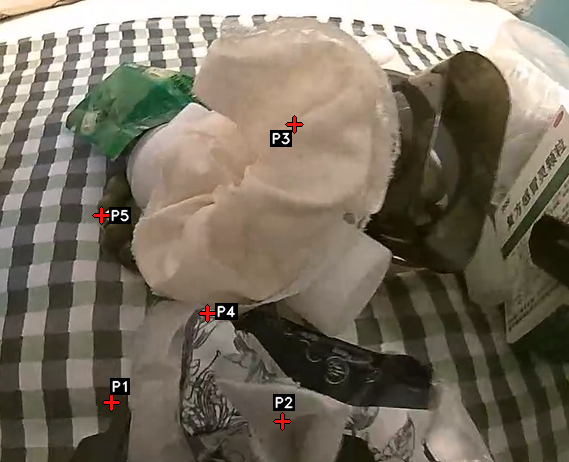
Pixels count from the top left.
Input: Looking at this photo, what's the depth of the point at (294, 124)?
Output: The camera is 3.7 inches from the point at (294, 124).
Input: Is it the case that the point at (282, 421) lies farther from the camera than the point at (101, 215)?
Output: no
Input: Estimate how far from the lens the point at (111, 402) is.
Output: Depth: 4.5 inches.
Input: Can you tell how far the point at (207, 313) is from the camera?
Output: I'd estimate 3.8 inches.
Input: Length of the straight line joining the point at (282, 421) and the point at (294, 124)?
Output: Approximately 2.7 inches.
